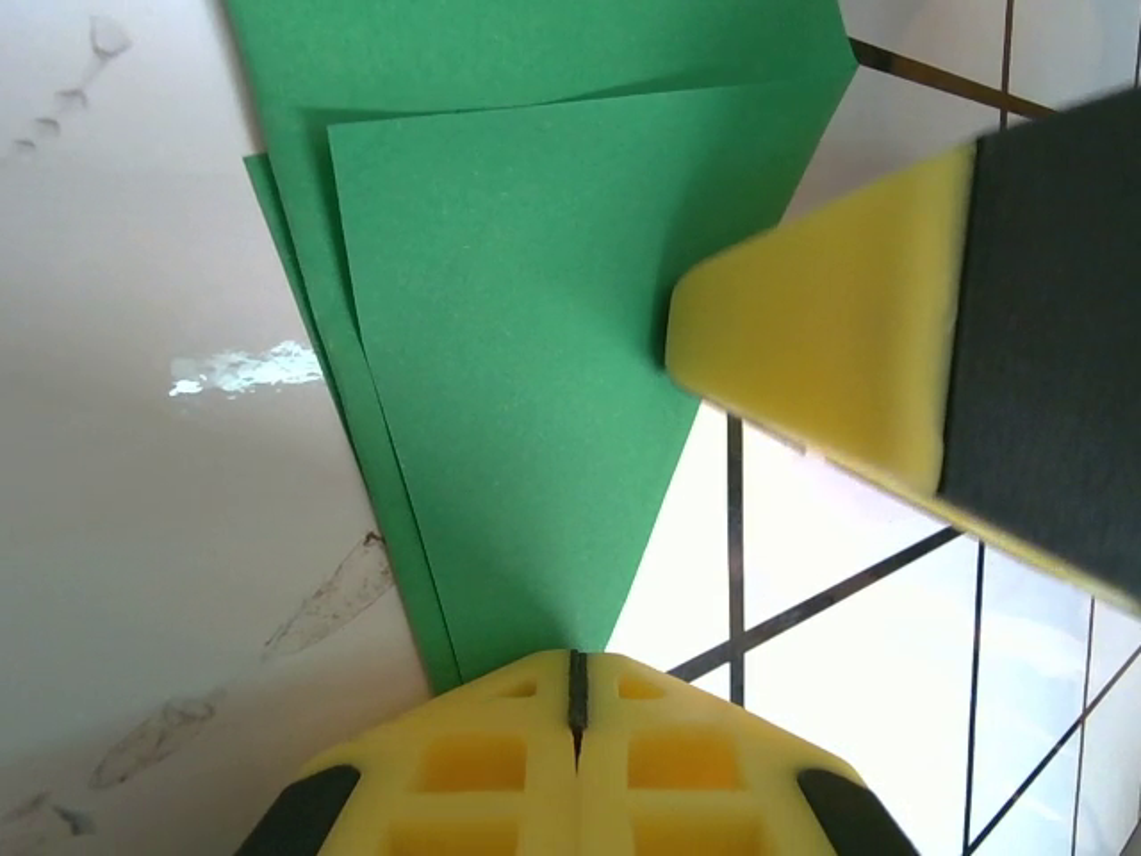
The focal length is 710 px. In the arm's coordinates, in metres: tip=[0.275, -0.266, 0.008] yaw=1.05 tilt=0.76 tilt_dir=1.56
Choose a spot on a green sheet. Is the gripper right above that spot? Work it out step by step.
Green sheet: at (350, 61)
Going straight down, the gripper lands at: (564, 681)
Error right in the image ≈ -0.028 m
Error up in the image ≈ 0.074 m
Image right, in the arm's axes = (cos(yaw), sin(yaw)) = (cos(1.05), sin(1.05)) = (0.498, 0.867)
Image up, in the arm's axes = (-sin(yaw), cos(yaw)) = (-0.867, 0.498)
Move = error right * image right + error up * image up = -0.028 * (0.498, 0.867) + 0.074 * (-0.867, 0.498) = (-0.078, 0.013) m
New position = tip + move = (0.275, -0.266) + (-0.078, 0.013) = (0.197, -0.253) m
Length of the move = sqrt((-0.078)^2 + 0.013^2) = 0.079 m
Lined up (within 0.02 m)? 0.079 >= 0.02, so no
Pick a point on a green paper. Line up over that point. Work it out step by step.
Green paper: at (521, 241)
Going straight down, the gripper lands at: (564, 681)
Error right in the image ≈ -0.008 m
Error up in the image ≈ 0.058 m
Image right, in the arm's axes = (cos(yaw), sin(yaw)) = (cos(1.05), sin(1.05)) = (0.498, 0.867)
Image up, in the arm's axes = (-sin(yaw), cos(yaw)) = (-0.867, 0.498)
Move = error right * image right + error up * image up = -0.008 * (0.498, 0.867) + 0.058 * (-0.867, 0.498) = (-0.054, 0.022) m
New position = tip + move = (0.275, -0.266) + (-0.054, 0.022) = (0.221, -0.244) m
Length of the move = sqrt((-0.054)^2 + 0.022^2) = 0.058 m
Lined up to begin with (within 0.02 m)? 0.058 >= 0.02, so no
